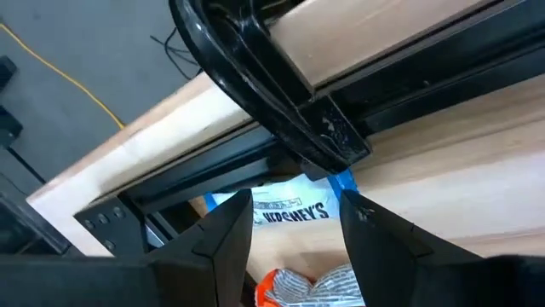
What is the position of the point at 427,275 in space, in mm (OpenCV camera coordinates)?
(31, 24, 56)

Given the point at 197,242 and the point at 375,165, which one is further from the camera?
the point at 375,165

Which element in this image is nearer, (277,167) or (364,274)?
(364,274)

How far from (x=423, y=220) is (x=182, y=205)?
125mm

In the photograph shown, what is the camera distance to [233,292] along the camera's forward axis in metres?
0.073

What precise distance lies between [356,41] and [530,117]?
61 mm

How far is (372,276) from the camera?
7.9 cm

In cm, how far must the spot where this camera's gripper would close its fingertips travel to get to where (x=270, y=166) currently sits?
1.9

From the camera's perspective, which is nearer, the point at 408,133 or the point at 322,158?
the point at 322,158

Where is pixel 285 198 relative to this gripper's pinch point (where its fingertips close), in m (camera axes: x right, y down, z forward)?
(-0.005, -0.001, 0.007)

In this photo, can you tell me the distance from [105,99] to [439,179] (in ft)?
4.090

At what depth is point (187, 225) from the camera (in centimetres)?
16.1

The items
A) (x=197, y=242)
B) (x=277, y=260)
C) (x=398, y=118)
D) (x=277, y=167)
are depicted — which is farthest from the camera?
(x=277, y=260)

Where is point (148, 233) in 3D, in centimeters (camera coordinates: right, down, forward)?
(-7.5, 4.6, 16.4)

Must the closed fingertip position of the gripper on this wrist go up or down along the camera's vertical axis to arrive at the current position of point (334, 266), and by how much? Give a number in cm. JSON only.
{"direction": "down", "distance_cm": 4.5}

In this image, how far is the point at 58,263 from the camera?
0.034 meters

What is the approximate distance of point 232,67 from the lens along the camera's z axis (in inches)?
2.47

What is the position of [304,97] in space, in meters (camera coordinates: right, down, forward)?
(0.009, -0.016, 0.078)

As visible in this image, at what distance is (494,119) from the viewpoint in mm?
92

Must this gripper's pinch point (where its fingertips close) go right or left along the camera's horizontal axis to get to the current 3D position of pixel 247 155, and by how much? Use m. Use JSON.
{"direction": "left", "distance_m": 0.021}

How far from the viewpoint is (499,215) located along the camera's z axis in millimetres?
110

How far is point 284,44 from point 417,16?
0.043 metres

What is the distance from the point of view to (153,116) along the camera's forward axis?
137 millimetres

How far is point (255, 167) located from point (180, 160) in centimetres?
4.0

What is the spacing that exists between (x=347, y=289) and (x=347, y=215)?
74 mm

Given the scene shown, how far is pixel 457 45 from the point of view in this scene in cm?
7.2

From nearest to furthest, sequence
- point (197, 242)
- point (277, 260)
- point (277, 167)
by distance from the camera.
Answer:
1. point (197, 242)
2. point (277, 167)
3. point (277, 260)
